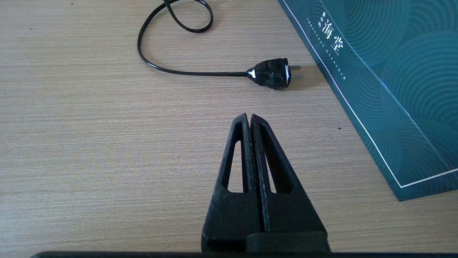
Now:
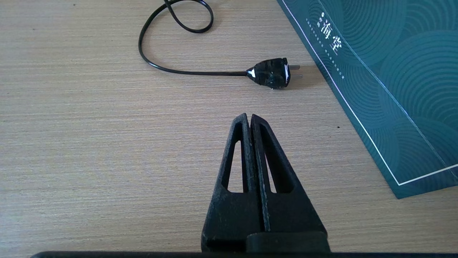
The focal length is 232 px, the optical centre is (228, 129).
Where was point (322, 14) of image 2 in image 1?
[323, 14]
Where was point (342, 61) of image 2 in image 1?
[344, 61]
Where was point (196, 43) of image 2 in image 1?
[196, 43]
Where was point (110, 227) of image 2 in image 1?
[108, 230]
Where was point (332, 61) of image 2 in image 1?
[333, 61]
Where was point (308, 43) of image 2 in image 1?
[309, 43]
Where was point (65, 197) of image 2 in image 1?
[63, 199]
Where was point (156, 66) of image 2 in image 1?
[155, 66]
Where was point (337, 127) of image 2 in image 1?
[339, 128]
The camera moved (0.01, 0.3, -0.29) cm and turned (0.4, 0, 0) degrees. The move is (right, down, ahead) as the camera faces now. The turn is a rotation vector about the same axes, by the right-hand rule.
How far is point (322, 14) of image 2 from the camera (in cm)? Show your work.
Same point in image 1: (323, 14)
Lens distortion: small
With the camera's turn undone = (323, 14) rotated by (-0.4, 0, 0) degrees = (323, 16)
Disparity in y = 16 - 14 = 2 px, too small to triangulate
Depth ≈ 25.8 cm
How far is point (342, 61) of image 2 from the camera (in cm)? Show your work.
Same point in image 1: (344, 61)
Lens distortion: small
With the camera's turn undone = (344, 61) rotated by (-0.4, 0, 0) degrees = (344, 63)
Disparity in x = 344 - 342 = 2 px, too small to triangulate
Depth ≈ 25.2 cm
